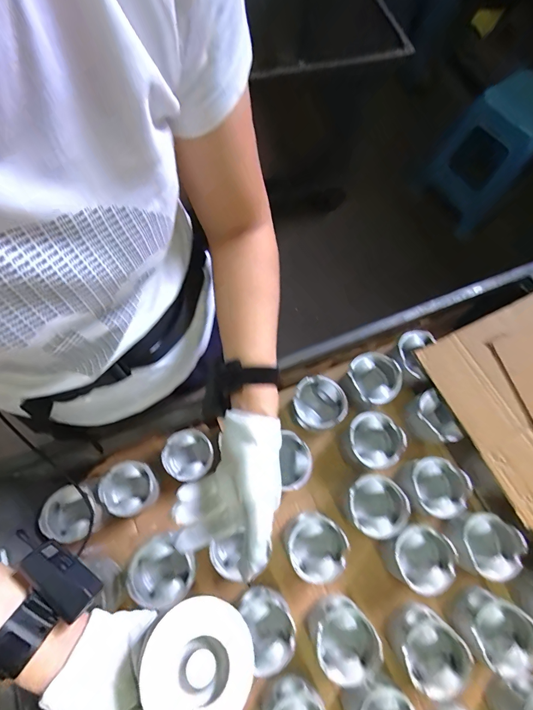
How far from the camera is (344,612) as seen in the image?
0.53m

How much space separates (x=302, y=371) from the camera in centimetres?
71.6

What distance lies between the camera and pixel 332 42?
3.916ft

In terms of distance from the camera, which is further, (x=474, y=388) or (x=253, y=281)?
(x=474, y=388)

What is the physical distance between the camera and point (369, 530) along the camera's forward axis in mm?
561

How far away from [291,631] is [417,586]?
0.655 feet

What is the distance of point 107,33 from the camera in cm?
15.6

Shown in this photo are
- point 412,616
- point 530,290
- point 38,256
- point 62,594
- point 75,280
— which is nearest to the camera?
point 38,256

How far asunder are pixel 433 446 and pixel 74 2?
743mm

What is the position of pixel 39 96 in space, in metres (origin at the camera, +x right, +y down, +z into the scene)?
(-0.100, -0.114, 0.154)

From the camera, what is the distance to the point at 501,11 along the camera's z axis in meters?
1.32

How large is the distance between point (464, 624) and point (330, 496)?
0.865ft

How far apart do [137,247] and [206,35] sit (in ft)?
0.42

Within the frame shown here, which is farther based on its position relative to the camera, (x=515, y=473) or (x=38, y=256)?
(x=515, y=473)

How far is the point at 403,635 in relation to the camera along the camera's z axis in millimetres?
526

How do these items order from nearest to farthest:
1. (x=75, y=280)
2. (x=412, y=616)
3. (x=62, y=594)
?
(x=75, y=280), (x=62, y=594), (x=412, y=616)

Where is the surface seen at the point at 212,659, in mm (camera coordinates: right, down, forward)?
(-46, 260, 301)

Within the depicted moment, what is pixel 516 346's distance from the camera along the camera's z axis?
61.6 centimetres

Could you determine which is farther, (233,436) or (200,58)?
(233,436)

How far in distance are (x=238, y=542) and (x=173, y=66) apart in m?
0.60

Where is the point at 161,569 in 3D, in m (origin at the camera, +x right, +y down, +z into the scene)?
(-0.168, 0.343, 0.563)

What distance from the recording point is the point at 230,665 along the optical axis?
29.6 centimetres

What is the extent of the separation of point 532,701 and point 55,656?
2.079 feet
